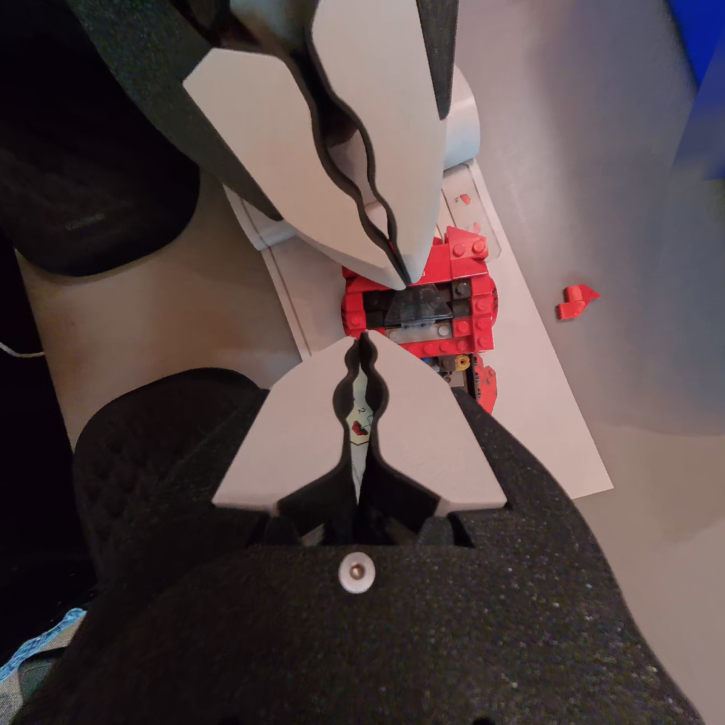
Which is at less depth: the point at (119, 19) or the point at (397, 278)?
The point at (119, 19) is closer to the camera.
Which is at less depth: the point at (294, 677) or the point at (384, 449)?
The point at (294, 677) is closer to the camera.
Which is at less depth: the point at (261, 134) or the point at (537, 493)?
The point at (537, 493) is closer to the camera.
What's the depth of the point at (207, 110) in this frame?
About 3.3 inches.
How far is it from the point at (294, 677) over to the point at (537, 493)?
2.2 inches or so.
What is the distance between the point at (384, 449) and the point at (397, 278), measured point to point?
About 2.9 inches.
